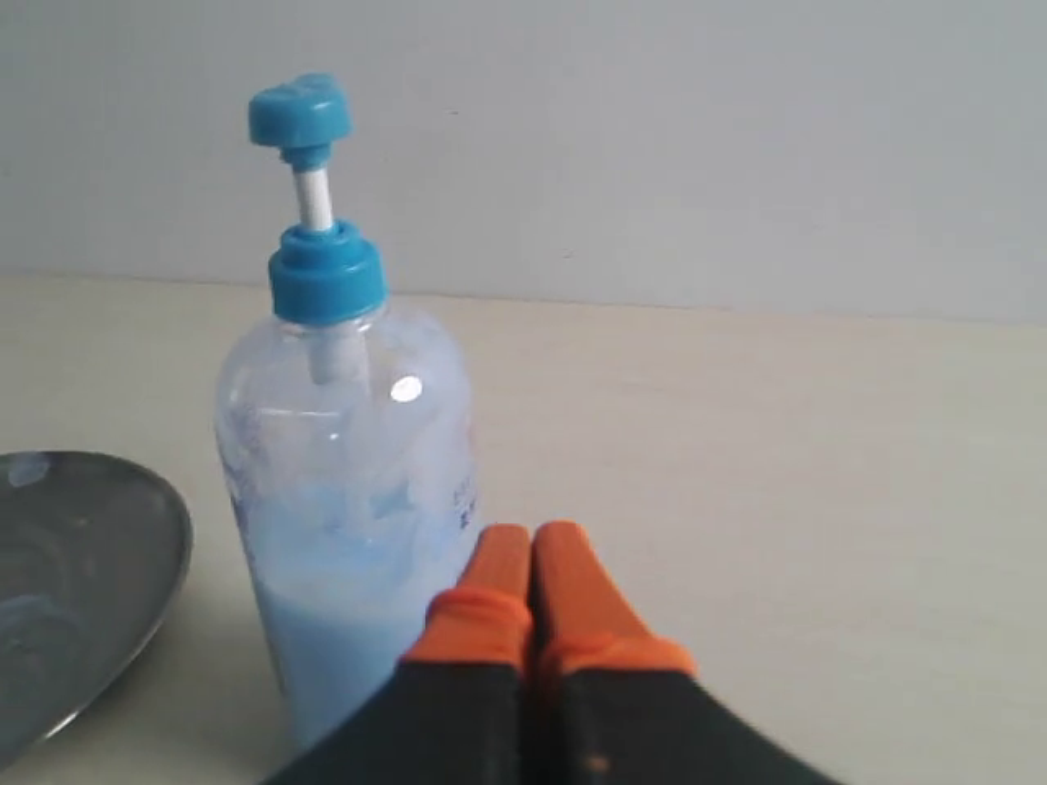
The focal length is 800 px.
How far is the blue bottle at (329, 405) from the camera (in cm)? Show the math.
Physical span ≈ 8.2 cm
Opposite edges: (216, 435), (463, 370)
Span in the image = √((463 - 216)² + (435 - 370)²) = 255 px
Distance from the camera = focal length · physical span / span in the image = 800 · 8.2 / 255 = 25.7 cm
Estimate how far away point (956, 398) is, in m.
0.57
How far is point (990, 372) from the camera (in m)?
0.60
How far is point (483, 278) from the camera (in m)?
0.73
